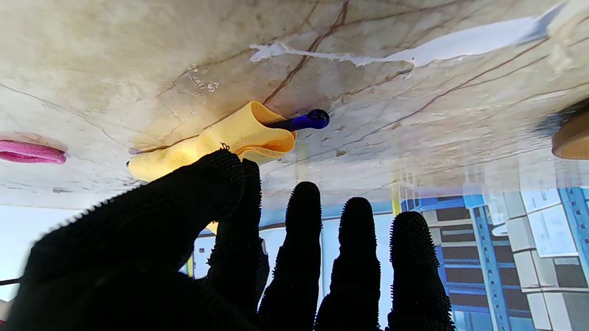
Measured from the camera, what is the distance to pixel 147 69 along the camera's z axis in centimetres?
9.0

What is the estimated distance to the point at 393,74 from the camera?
0.092 meters

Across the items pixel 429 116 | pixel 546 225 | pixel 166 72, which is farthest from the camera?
pixel 546 225

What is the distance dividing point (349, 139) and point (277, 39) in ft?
0.306

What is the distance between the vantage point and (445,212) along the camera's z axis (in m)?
0.400

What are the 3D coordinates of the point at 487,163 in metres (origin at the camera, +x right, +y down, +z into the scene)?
(0.164, -0.009, 0.206)

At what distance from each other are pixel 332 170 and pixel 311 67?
0.513 feet

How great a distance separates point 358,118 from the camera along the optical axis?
12.7 cm

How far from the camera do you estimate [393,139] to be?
15.6cm

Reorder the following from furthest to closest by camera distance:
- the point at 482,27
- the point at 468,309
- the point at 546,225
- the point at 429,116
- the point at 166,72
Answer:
1. the point at 468,309
2. the point at 546,225
3. the point at 429,116
4. the point at 166,72
5. the point at 482,27

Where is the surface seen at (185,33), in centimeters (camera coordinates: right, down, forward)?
(-3.0, -4.1, 7.4)

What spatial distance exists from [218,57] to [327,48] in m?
0.036

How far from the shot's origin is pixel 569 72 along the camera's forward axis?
0.088m

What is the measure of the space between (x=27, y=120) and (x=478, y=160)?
0.984ft

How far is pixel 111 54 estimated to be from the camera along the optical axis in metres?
0.083

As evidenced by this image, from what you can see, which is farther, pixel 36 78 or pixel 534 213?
pixel 534 213

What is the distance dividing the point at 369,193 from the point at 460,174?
5.63 inches

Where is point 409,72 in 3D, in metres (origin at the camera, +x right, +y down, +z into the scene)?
(0.044, -0.036, 0.090)

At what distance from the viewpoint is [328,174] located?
0.839 feet

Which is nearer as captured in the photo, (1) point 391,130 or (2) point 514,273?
(1) point 391,130

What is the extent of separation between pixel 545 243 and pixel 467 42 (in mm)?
387

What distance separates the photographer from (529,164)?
20.8 centimetres

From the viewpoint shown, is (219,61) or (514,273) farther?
(514,273)
